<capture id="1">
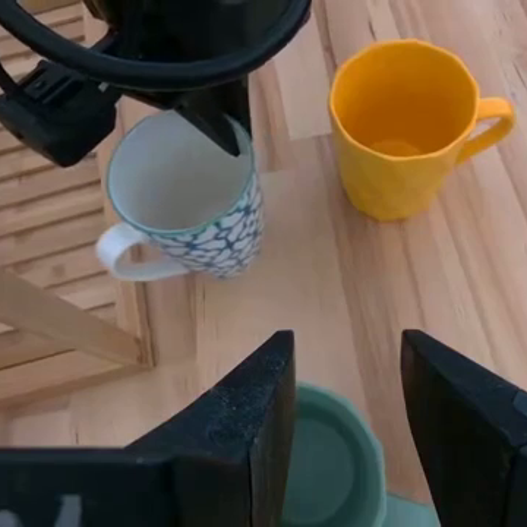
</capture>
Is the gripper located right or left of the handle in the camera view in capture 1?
right
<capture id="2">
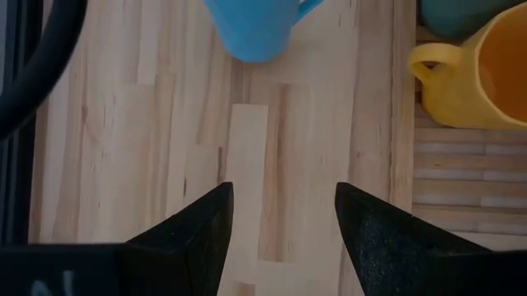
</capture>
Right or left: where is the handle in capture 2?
right
